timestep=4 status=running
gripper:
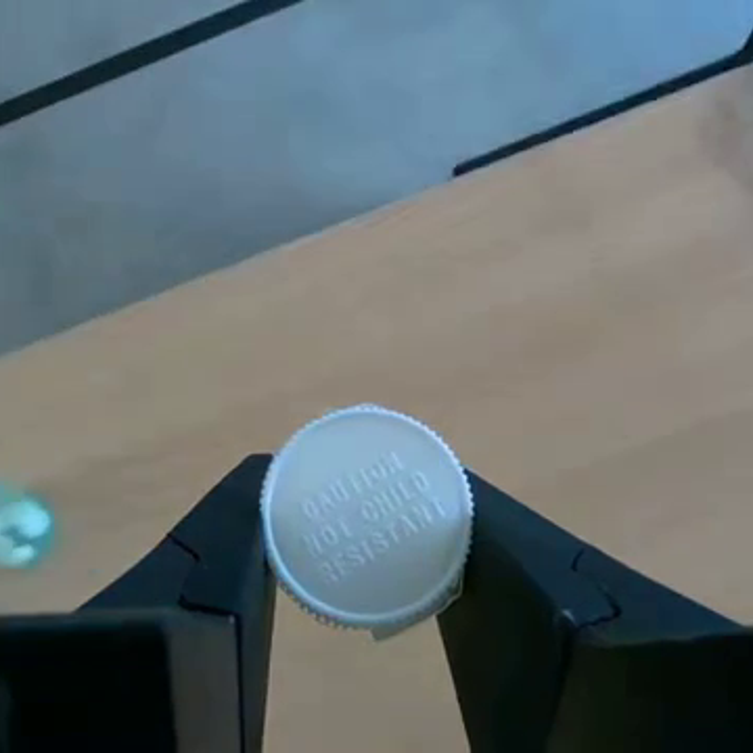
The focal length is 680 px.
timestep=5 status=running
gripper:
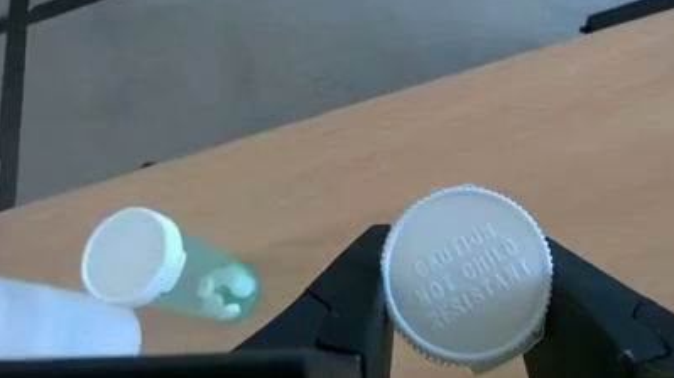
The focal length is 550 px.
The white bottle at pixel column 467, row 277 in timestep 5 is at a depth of 3 inches.
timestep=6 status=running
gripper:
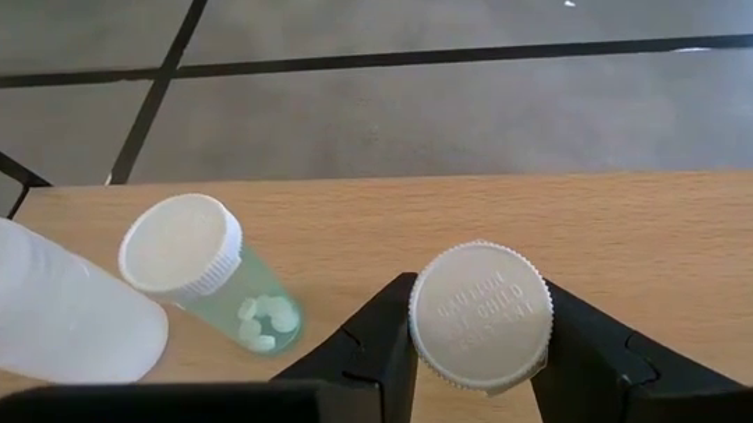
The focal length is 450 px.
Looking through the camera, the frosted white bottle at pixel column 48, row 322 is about 5 inches away.
